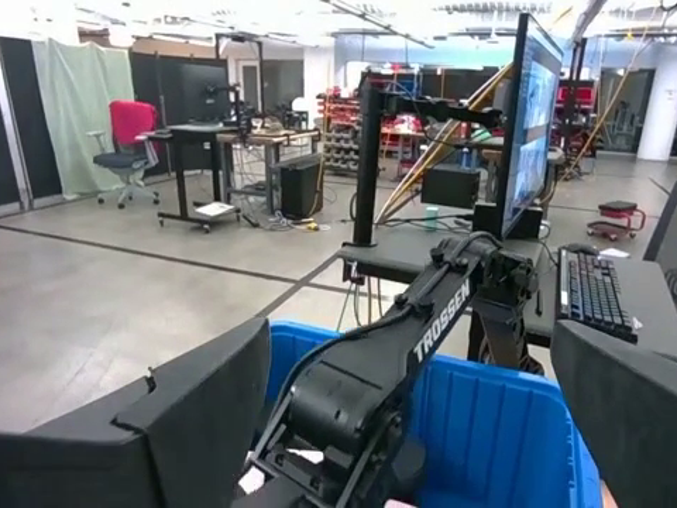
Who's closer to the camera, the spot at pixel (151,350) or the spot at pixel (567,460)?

The spot at pixel (567,460) sits closer.

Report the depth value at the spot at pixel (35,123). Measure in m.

About 4.743 metres from the camera.

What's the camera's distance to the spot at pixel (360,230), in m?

Estimated at 1.123 metres.

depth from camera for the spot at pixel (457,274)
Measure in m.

0.388 metres from the camera.

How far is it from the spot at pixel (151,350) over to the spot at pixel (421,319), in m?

It's about 2.426 metres.

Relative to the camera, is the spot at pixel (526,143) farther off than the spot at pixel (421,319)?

Yes

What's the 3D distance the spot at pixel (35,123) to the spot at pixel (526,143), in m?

It comes to 5.205 metres.

